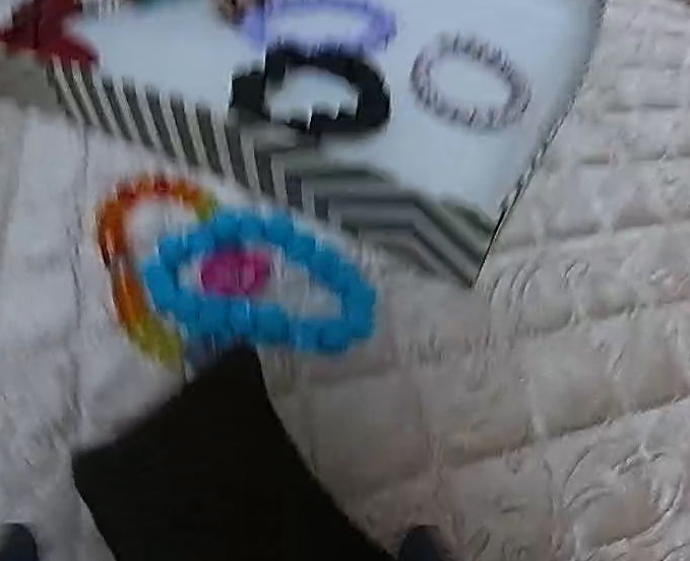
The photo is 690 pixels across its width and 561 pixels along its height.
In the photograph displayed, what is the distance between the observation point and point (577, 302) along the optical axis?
8.21 inches

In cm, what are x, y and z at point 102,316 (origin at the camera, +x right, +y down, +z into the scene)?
(-7.7, 1.1, 18.9)

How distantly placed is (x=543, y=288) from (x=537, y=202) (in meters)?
0.042

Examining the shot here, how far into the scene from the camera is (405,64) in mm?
278

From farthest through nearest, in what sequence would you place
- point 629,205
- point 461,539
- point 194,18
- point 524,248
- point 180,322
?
1. point 194,18
2. point 629,205
3. point 524,248
4. point 180,322
5. point 461,539

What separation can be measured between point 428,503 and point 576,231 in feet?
0.406

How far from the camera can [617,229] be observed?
0.233m

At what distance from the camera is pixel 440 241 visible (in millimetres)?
192

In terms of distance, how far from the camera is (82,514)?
14.8 cm

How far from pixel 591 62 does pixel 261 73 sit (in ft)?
0.594

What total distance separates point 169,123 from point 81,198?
4.6cm

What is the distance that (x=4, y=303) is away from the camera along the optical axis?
190mm

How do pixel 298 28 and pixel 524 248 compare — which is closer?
pixel 524 248

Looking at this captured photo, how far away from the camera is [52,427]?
164mm

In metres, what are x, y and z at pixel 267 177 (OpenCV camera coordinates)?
(-0.025, -0.035, 0.211)

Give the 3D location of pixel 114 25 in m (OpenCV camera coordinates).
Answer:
(-0.114, -0.139, 0.298)

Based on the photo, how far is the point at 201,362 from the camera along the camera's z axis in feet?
0.586

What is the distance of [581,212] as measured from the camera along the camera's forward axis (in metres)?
0.236

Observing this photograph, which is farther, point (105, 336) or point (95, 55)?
point (95, 55)

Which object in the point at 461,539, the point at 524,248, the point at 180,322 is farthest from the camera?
the point at 524,248

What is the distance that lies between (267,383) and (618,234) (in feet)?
0.490

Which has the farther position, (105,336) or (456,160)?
(456,160)

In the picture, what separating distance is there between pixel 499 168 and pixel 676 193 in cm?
8.8
